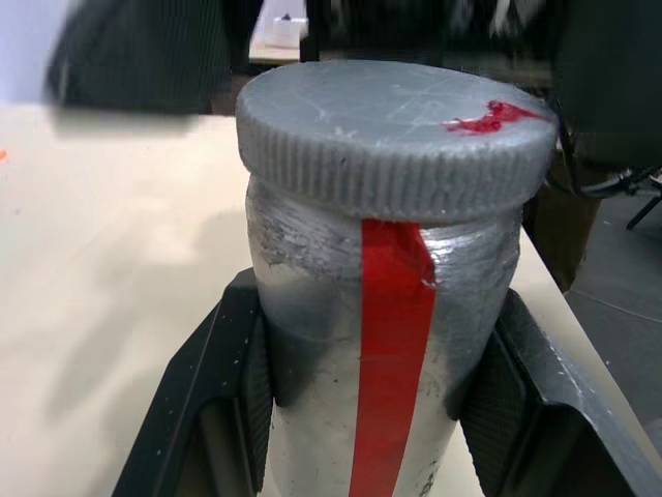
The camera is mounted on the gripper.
Could you estimate how far the jar at pixel 363,342 is from the camera? Answer: 6.0 cm, roughly.
Less than 10 cm between the lens and pixel 330,213? Answer: Yep
In this picture, how far from the camera is pixel 582,339? Answer: Estimated at 27.6 cm.
How far does the camera sit from pixel 261,419? Answer: Close to 6.9 cm.
Not the pixel distance, the real one: how far is pixel 254,316 from pixel 582,339? Answer: Roughly 28.2 cm.
